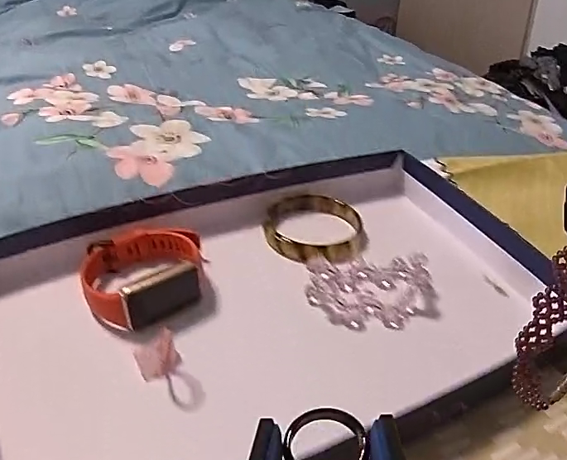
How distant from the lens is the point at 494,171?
0.401 metres

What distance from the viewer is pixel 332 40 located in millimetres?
1161

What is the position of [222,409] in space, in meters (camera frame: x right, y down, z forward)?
(-0.027, 0.076, 0.209)

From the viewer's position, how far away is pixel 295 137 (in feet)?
2.041

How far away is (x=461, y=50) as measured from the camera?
223.9cm

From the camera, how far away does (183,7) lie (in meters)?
1.566

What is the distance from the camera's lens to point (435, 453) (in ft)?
0.633

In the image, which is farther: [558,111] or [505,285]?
[558,111]

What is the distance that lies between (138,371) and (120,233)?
97 mm

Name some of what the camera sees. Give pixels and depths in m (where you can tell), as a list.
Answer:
- small pink ring (169, 371)
- dark round ring (324, 457)
- gold bangle (314, 227)
- shallow white-lined navy tray (53, 433): 0.193 m
- orange watch (140, 280)
- clear bead bracelet (372, 294)

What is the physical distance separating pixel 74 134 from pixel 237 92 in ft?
1.210

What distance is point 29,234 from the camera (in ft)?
0.882

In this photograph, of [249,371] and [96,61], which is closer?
[249,371]

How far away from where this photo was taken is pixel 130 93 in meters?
0.766

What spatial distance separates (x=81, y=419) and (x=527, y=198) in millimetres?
356

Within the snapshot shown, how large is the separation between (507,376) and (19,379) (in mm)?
231

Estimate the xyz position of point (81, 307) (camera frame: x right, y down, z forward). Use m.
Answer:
(-0.109, 0.039, 0.258)
